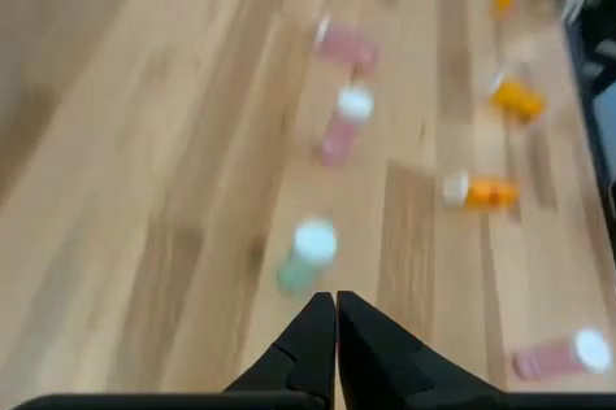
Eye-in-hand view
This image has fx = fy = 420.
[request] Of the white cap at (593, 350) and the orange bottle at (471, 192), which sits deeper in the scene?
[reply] Probably the orange bottle.
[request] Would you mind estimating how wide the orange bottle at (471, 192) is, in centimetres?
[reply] It's about 2.9 cm across.
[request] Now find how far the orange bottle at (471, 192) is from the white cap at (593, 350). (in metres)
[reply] roughly 0.156 m
